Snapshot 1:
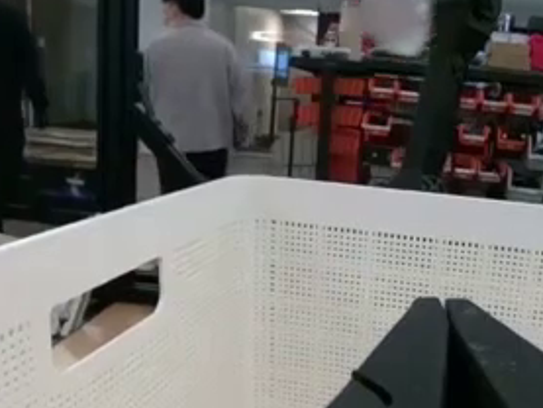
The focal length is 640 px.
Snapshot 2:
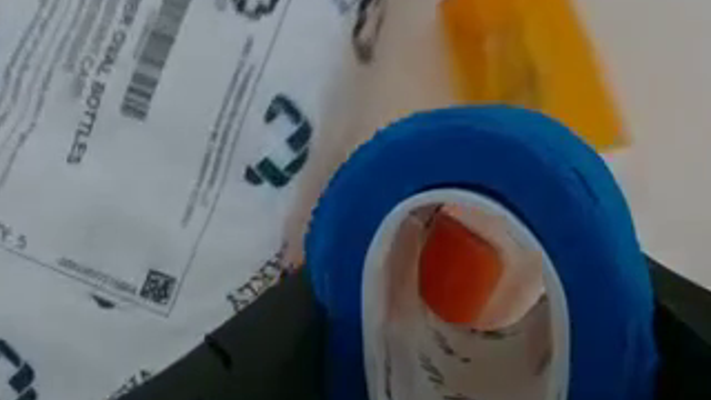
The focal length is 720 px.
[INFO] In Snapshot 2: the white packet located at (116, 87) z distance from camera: 21.3 centimetres
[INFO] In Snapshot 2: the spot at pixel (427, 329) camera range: 10.3 centimetres
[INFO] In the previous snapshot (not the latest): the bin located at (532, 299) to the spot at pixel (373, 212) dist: 10.6 centimetres
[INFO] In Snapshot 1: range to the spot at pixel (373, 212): 37.4 centimetres
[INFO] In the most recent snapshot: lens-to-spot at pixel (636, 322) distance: 7.6 centimetres
